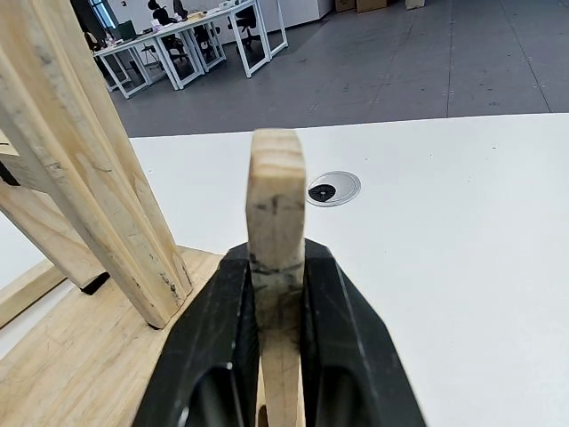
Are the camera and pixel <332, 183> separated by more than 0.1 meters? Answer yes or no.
Yes.
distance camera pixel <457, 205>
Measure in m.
Around 0.228 meters.
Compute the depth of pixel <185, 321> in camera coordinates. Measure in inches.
Somewhere near 2.4 inches.
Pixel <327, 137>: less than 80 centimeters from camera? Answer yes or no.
Yes.
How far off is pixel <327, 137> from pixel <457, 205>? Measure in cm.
roughly 18.8 centimeters
